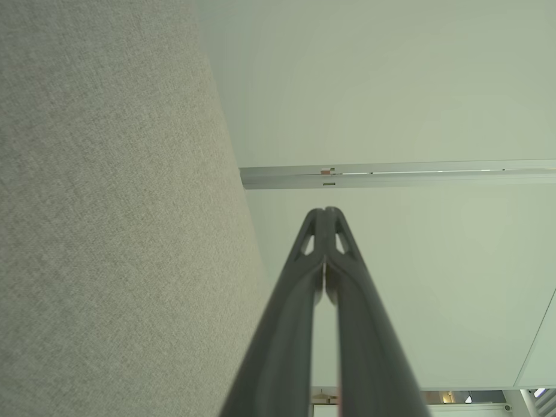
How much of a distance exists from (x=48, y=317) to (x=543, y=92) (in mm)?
831

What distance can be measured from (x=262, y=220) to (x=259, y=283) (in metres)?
0.405

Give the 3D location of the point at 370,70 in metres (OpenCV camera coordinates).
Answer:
(0.199, -0.296, 0.596)

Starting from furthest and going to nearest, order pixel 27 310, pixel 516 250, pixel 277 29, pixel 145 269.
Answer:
1. pixel 516 250
2. pixel 277 29
3. pixel 145 269
4. pixel 27 310

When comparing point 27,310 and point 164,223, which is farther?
point 164,223

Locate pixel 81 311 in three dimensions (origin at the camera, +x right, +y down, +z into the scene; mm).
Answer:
(-111, 59, 179)

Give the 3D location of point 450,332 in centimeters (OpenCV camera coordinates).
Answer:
(64.4, 46.9, 102.1)

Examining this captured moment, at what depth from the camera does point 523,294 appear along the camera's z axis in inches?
33.63

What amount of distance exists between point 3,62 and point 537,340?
1447mm

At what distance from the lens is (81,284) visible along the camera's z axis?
0.178 m

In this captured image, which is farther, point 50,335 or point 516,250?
point 516,250

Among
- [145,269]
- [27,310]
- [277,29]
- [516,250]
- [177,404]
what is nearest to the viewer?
[27,310]

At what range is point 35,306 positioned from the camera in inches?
6.08

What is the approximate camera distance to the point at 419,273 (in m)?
0.899

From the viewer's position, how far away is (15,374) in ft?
0.477

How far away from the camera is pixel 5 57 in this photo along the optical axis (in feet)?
0.452

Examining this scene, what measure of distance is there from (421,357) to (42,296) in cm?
132.3

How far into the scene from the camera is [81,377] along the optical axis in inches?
7.04

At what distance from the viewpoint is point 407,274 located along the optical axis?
91.5 centimetres

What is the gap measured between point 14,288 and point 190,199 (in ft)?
0.516

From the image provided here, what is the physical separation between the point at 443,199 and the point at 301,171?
0.392 metres

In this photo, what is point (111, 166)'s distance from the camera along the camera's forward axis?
199mm
